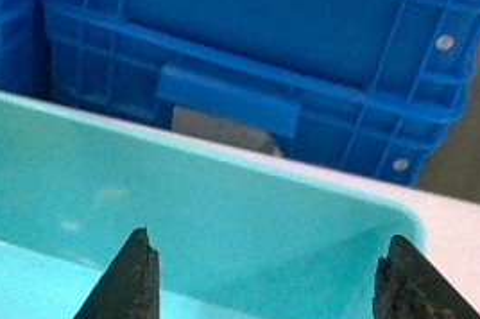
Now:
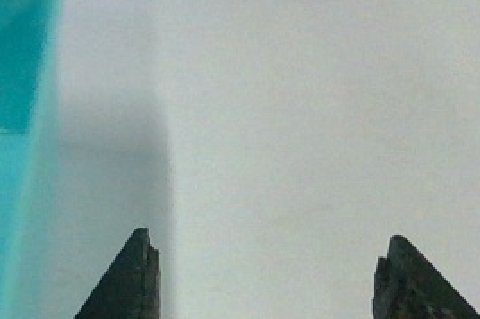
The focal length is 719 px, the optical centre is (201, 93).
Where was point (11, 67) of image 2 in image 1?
[336, 275]
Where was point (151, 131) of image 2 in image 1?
out of view
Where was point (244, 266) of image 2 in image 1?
out of view
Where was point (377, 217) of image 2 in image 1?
out of view
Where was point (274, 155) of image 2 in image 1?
out of view
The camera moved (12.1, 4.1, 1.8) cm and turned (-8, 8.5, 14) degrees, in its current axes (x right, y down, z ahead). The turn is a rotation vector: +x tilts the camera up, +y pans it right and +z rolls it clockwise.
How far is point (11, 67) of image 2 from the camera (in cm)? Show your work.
Same point in image 1: (336, 275)
Lens distortion: small
Without the rotation = (336, 275) rotated by (8, -8.5, -14) degrees = (253, 146)
Disparity in x = 253 - 11 = 242 px
Pixels from centre = 253 - 201 = 52 px
Depth = (focal length · move right - pixels from centre · move ahead) / disparity = (719 · 12.1 - 52 · 1.8) / 242 = (8699.9 - 93.6) / 242 = 8606.3 / 242 = 35.6 cm
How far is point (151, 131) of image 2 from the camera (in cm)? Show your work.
Same point in image 1: out of view, so can't triangulate
Depth ≈ 40.1 cm
